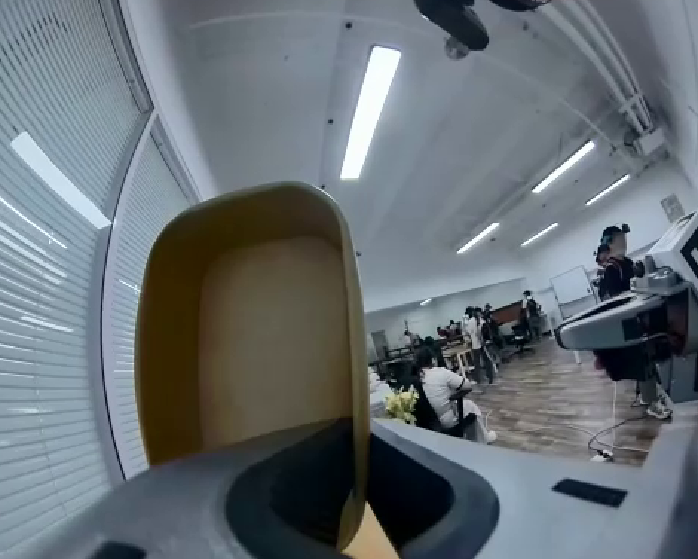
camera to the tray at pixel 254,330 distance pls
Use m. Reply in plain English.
Estimated at 0.13 m.
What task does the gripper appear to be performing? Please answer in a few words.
Holding or moving a container
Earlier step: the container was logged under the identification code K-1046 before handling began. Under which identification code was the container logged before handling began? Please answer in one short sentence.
The container was logged under the code K-1046.
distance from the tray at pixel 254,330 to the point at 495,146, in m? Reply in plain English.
I'd say 4.45 m.
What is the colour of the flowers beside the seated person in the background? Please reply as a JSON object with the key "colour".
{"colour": "yellow"}
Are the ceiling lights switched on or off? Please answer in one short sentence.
The ceiling lights are switched on.
